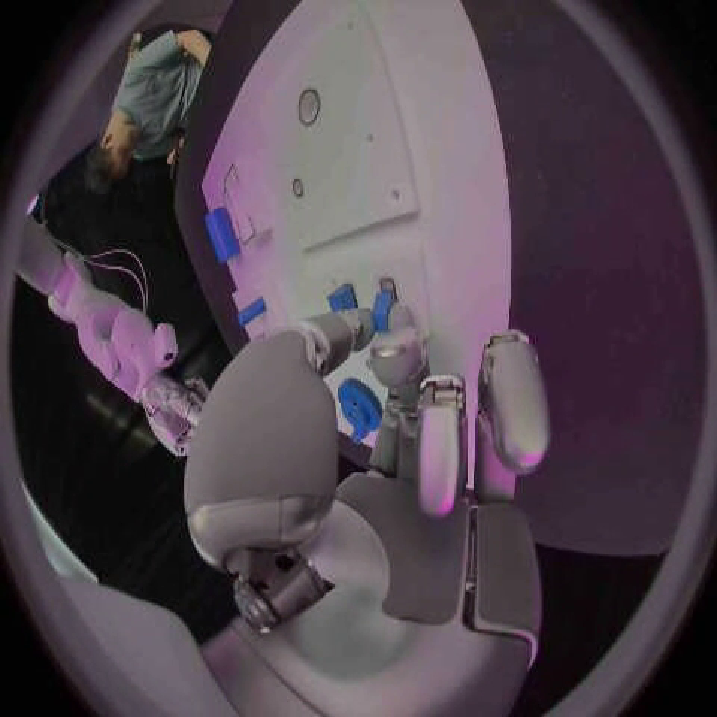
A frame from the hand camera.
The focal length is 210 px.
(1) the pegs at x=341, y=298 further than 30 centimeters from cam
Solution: No
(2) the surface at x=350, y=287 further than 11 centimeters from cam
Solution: Yes
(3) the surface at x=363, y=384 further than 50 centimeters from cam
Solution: No
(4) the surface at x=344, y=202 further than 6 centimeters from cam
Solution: Yes
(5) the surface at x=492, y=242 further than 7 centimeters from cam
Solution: Yes
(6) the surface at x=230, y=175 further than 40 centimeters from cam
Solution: No
